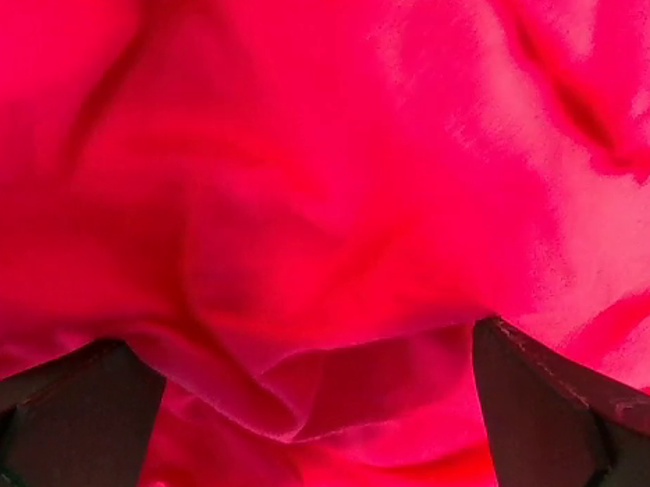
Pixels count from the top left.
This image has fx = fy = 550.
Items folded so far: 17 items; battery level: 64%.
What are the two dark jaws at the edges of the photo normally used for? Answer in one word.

Gripping

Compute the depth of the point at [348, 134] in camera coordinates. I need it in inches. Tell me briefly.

About 5.0 inches from the camera.

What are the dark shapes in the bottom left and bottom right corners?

They look like the two dark fingers of the gripper.

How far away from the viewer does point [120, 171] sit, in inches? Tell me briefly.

The depth is 4.9 inches.

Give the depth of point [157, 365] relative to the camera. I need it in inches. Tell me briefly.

It's 5.1 inches away.

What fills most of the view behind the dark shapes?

Bright pinkish-red, wrinkled fabric fills most of the view.

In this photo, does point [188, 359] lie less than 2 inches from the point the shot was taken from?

No.

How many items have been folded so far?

So far, 17 items have been folded.

